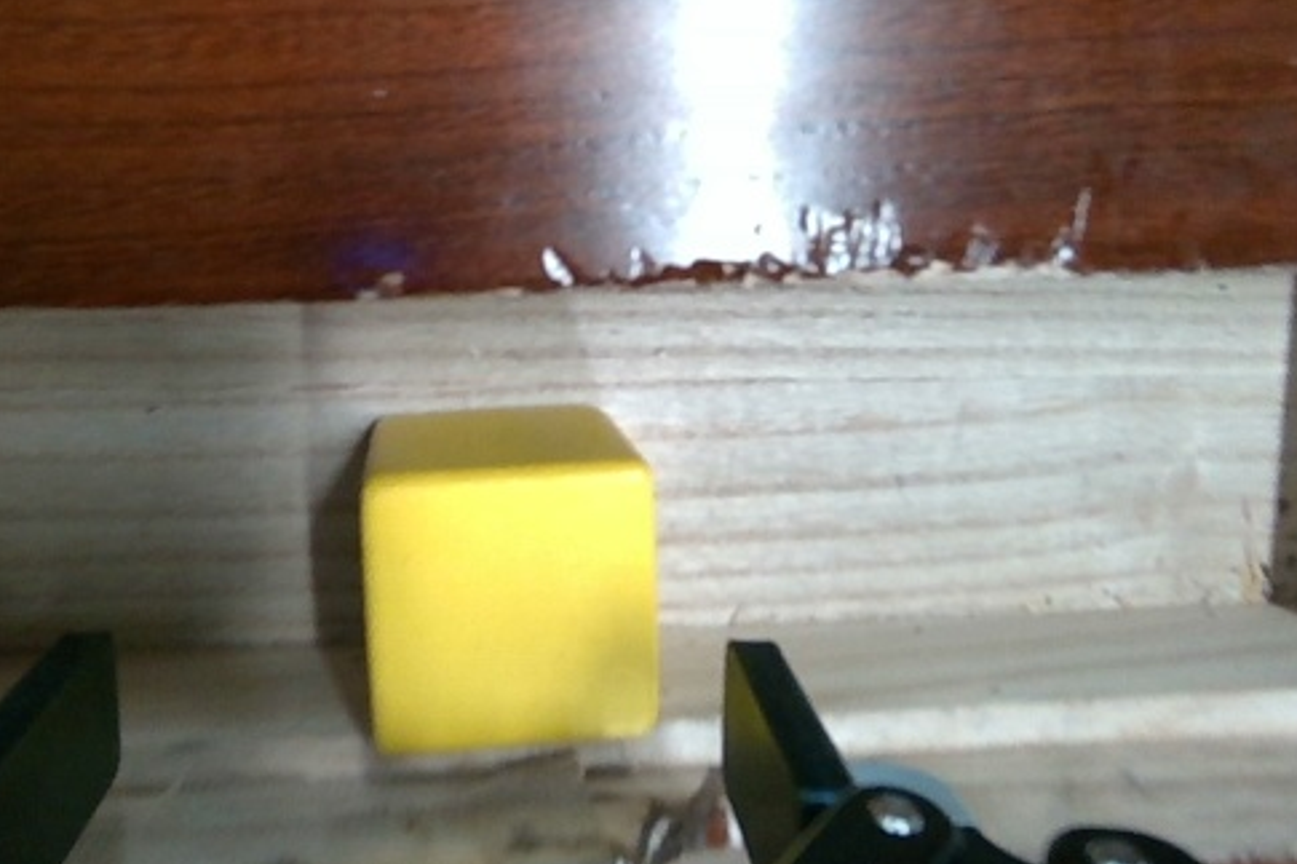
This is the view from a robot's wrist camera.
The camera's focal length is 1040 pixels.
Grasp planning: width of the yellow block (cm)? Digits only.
5

